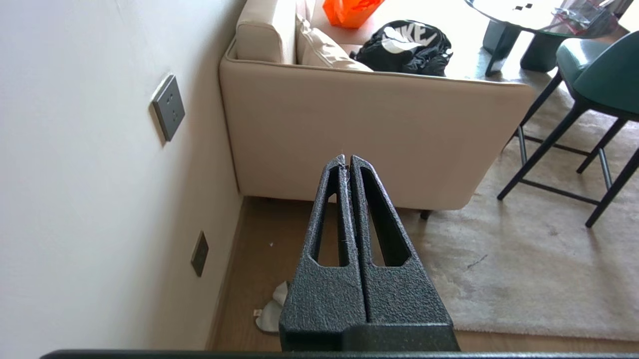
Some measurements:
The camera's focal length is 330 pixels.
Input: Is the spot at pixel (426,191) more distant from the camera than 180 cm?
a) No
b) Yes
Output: a)
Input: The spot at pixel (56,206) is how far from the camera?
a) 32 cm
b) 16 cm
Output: a)
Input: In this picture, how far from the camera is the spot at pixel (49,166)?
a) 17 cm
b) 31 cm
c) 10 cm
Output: b)
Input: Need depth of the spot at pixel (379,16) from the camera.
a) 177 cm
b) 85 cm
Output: a)
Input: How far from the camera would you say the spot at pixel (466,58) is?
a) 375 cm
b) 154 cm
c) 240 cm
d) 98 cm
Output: c)
